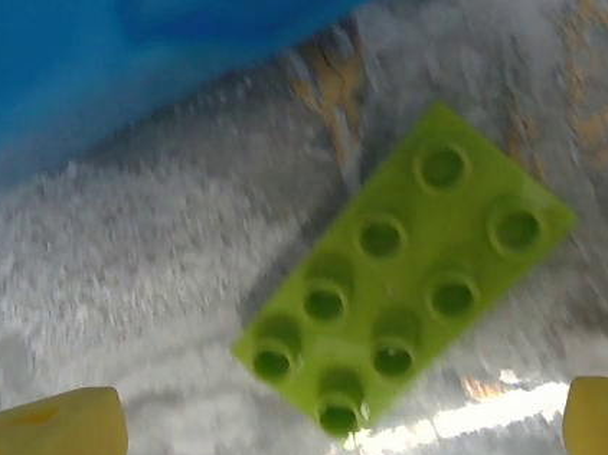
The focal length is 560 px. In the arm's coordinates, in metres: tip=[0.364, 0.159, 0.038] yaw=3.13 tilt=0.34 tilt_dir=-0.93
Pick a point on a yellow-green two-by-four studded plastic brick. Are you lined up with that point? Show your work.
Yellow-green two-by-four studded plastic brick: pixel (405, 268)
Going straight down, the gripper lands at: (357, 374)
Error right in the picture ≈ 0.009 m
Error up in the picture ≈ 0.021 m
Picture right, in the arm's axes = (cos(yaw), sin(yaw)) = (cos(3.13), sin(3.13)) = (-1.000, 0.012)
Picture up, in the arm's axes = (-sin(yaw), cos(yaw)) = (-0.012, -1.000)
Move = error right × picture right + error up × picture up = 0.009 × (-1.000, 0.012) + 0.021 × (-0.012, -1.000) = (-0.009, -0.021) m
Goal = tip + move = (0.364, 0.159) + (-0.009, -0.021) = (0.355, 0.138) m
Length of the move = √((-0.009)² + (-0.021)²) = 0.023 m
Lined up (within 0.02 m)? 0.023 ≥ 0.02, so no
